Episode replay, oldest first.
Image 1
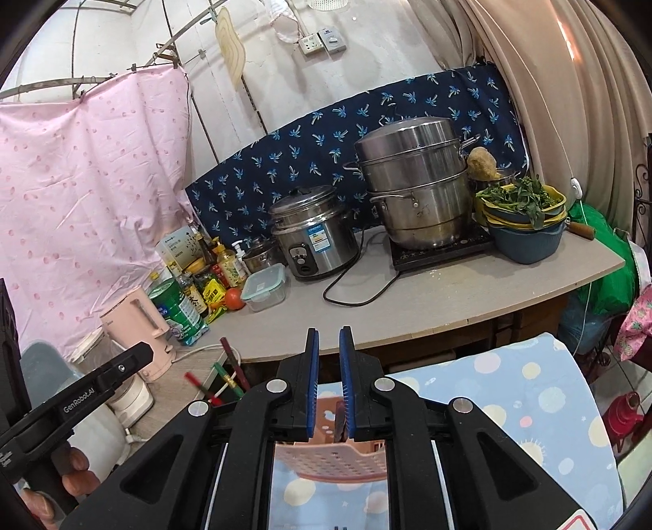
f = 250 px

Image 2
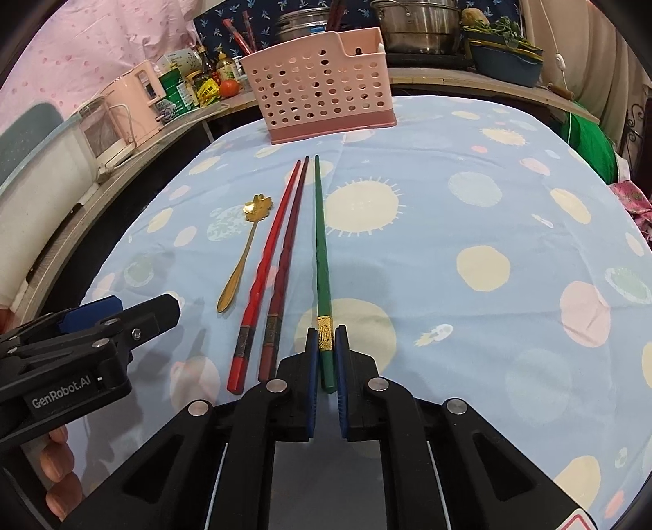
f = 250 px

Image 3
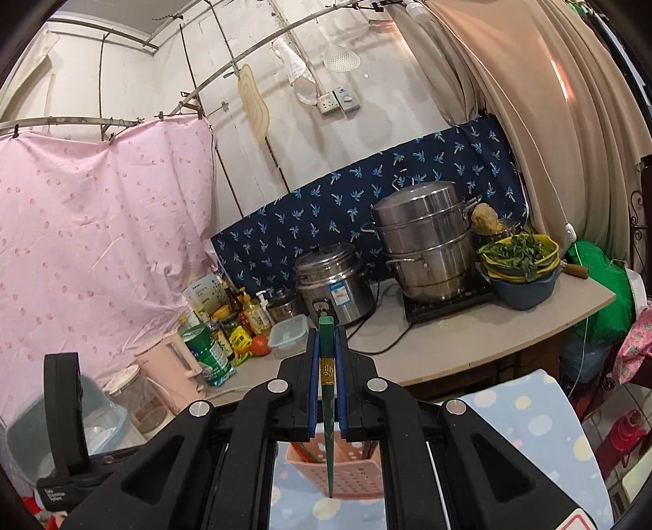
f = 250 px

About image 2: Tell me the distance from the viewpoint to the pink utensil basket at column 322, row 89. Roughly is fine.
Around 266 mm
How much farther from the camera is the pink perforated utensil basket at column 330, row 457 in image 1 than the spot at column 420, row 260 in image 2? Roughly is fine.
73 mm
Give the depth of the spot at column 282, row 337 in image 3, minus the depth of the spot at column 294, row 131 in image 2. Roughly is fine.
502 mm
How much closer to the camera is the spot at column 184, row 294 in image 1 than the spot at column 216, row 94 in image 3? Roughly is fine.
331 mm
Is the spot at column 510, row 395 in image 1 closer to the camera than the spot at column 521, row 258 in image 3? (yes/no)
Yes
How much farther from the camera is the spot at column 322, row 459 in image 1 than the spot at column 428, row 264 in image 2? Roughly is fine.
83 mm
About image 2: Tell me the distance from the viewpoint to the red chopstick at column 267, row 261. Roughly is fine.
Around 172 mm
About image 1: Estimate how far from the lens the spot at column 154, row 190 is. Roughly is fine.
Around 844 mm
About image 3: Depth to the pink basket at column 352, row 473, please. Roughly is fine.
Around 263 mm
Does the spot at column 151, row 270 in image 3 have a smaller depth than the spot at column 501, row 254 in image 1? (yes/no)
No
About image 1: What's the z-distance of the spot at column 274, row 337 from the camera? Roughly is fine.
Around 607 mm
